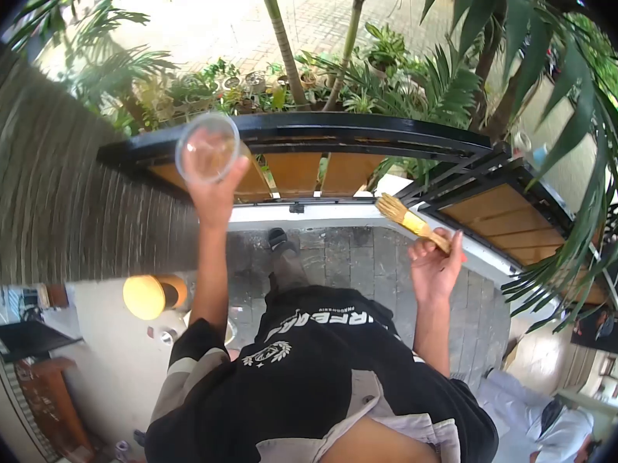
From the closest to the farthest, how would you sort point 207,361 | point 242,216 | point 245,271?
point 207,361 < point 242,216 < point 245,271

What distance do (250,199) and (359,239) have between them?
763 millimetres

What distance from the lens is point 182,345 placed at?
0.31 m

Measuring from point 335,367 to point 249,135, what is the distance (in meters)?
0.45

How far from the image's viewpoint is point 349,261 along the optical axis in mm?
1417

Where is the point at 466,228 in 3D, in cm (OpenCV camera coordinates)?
(77.6, -1.9, 98.6)

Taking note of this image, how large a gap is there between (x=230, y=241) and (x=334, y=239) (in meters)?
0.67

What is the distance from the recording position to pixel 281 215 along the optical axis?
114.2 cm

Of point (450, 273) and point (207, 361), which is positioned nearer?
point (207, 361)

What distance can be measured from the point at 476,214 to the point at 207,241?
104.8cm

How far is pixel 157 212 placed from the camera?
73.8 centimetres

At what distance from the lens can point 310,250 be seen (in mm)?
1434

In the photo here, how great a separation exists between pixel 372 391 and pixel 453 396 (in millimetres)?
105

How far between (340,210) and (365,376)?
3.291 feet

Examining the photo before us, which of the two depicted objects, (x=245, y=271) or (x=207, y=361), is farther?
(x=245, y=271)

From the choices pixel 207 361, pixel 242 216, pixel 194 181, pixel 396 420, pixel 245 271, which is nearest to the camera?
pixel 396 420

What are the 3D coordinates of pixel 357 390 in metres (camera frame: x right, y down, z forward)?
(0.045, 0.143, 0.176)

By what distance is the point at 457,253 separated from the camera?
11.82 inches

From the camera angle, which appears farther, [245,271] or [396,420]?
[245,271]

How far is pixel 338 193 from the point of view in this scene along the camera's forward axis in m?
1.01

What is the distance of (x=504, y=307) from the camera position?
1.53m

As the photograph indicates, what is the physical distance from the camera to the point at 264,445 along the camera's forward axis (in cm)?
11.5

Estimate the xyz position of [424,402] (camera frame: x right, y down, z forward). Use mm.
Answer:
(114, 165, 165)
